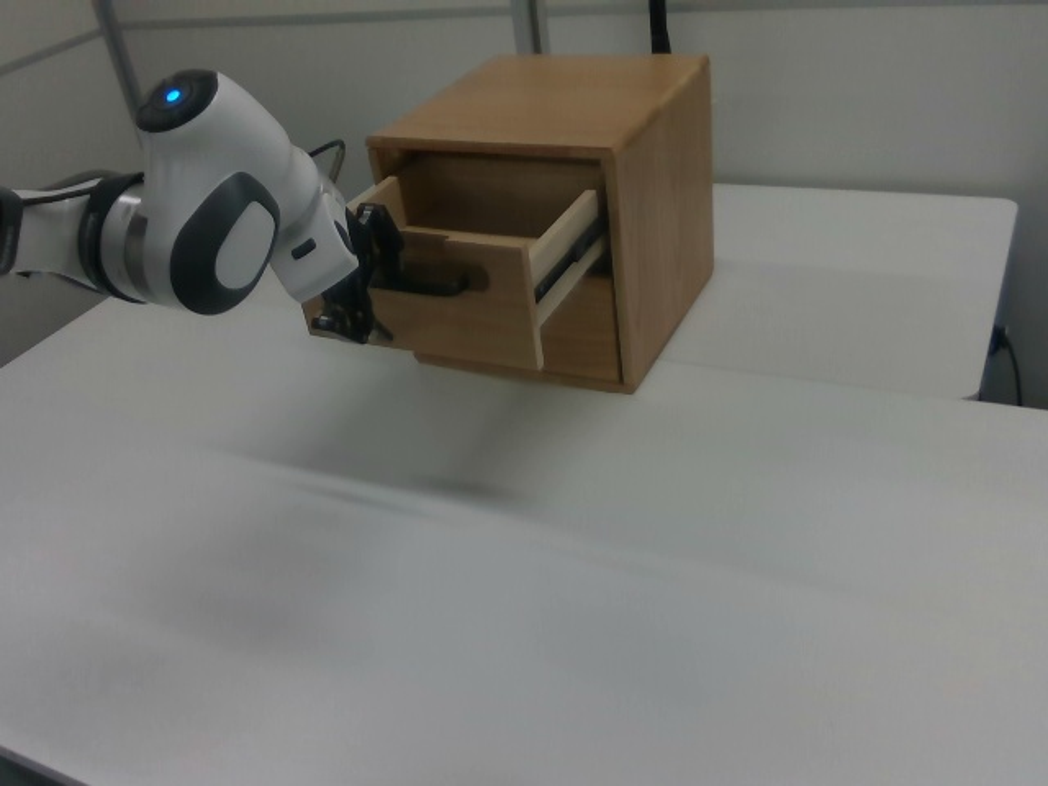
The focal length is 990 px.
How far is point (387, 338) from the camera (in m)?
1.03
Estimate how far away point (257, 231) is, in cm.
77.0
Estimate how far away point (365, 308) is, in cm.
97.2
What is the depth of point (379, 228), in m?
0.98
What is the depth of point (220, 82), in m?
0.75
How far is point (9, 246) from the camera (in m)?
0.72
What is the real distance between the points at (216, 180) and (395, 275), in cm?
29.8
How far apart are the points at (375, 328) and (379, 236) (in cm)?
9.4
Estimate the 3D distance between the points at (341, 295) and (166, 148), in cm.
24.7
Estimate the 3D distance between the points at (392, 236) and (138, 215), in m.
0.30
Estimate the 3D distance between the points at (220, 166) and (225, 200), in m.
0.03
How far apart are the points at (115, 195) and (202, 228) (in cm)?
9.2
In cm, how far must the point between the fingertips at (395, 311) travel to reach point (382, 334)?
3.8
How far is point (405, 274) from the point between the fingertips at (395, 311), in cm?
4.1
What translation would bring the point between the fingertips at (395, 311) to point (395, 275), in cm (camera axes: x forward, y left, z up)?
-2.1, -0.3, 3.6
